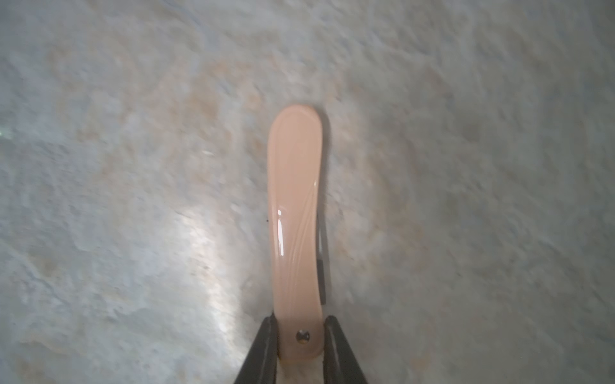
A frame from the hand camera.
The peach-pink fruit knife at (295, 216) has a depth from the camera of 0.09m.
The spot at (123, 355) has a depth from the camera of 0.10m.
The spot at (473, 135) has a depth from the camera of 0.10m.
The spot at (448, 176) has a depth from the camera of 0.10m.
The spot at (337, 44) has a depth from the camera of 0.10m.
